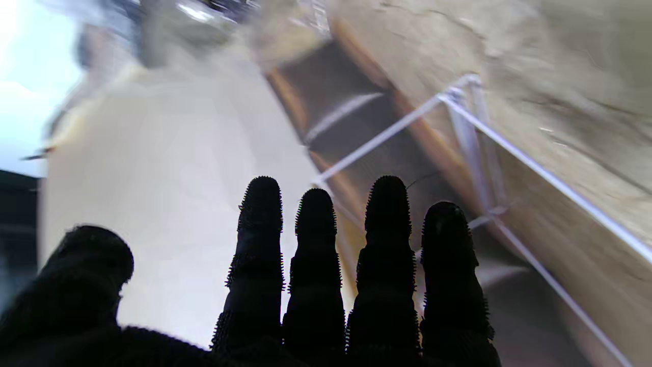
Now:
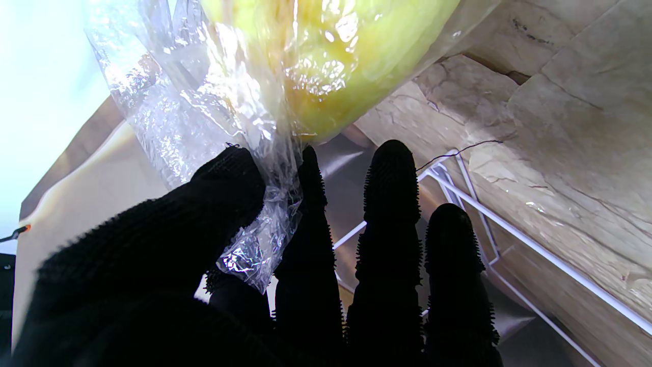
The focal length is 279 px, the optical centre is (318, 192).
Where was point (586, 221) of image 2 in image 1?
[595, 141]
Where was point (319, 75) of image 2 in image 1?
out of view
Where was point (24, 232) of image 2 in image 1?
[50, 153]
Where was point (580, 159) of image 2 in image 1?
[599, 55]
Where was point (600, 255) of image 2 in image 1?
[603, 184]
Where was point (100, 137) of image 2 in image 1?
[120, 64]
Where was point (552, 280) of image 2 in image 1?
[553, 226]
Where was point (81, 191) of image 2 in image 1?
[102, 117]
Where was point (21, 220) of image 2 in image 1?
[48, 142]
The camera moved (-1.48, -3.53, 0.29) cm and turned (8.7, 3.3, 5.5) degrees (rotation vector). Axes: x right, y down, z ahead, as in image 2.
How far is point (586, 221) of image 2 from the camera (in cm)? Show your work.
In image 1: (595, 141)
Lens distortion: small
With the camera's turn undone = (595, 141) rotated by (-8.7, -3.3, -5.5) degrees = (556, 162)
Disparity in y = 162 - 221 = -59 px
Pixels from centre = 162 - 192 = -30 px
Depth = (focal length × move down - pixels from centre × move ahead) / disparity = (279 × (-3.53) - (-30) × 0.29) / (-59) = (-984.87 - (-8.7)) / (-59) = -976.17 / (-59) = 16.5 cm
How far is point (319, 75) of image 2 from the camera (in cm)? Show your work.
In image 1: out of view, so can't triangulate
Estimated depth ≈ 10.0 cm
